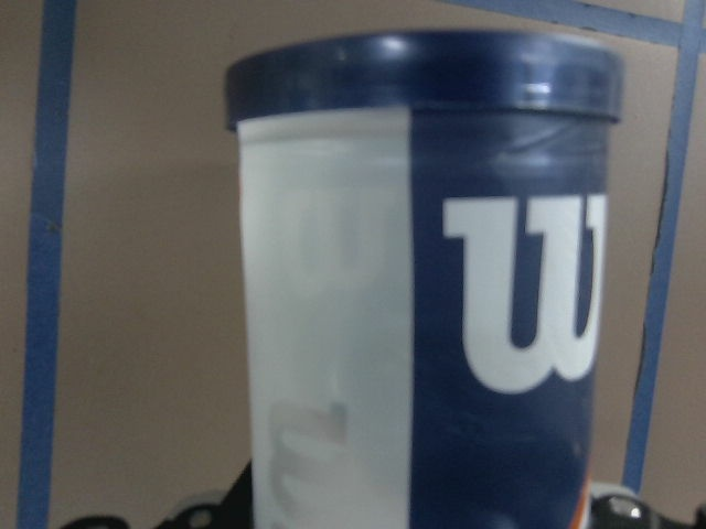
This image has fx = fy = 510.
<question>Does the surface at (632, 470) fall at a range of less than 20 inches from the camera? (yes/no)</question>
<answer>yes</answer>
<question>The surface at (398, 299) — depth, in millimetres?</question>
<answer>~102 millimetres</answer>
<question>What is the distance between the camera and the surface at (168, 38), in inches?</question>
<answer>~6.8 inches</answer>
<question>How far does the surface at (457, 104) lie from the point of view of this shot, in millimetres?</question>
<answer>~97 millimetres</answer>
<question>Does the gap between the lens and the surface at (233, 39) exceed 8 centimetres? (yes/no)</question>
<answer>yes</answer>
